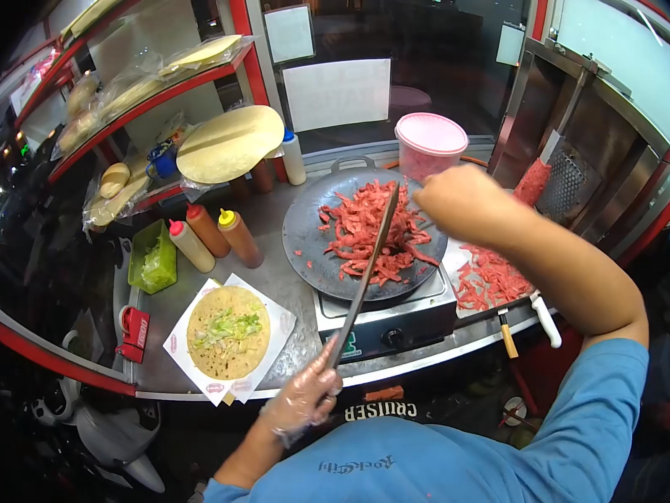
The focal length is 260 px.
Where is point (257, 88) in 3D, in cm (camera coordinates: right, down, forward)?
(-21.5, -43.4, 57.1)

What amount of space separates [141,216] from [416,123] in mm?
1327

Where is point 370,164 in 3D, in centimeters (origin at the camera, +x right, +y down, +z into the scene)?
(8.7, -21.6, 61.5)

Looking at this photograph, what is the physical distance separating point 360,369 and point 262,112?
2.059 feet

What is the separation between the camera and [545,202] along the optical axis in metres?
0.504

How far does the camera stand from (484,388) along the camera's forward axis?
44.33 inches

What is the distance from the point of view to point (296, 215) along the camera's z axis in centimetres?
55.0

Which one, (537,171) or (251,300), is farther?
(251,300)

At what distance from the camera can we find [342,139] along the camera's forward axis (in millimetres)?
962

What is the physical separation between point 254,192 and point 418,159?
1.775ft

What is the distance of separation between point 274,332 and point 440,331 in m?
0.375

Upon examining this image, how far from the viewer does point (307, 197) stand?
22.82 inches

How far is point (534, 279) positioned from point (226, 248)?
721 millimetres

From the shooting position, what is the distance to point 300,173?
2.679 ft

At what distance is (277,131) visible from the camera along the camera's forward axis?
0.511m

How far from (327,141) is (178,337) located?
0.881m

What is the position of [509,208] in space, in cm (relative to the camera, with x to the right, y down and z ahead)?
(16.7, -4.3, 20.5)

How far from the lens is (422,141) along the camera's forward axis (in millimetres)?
621

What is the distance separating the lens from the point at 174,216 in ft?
3.627
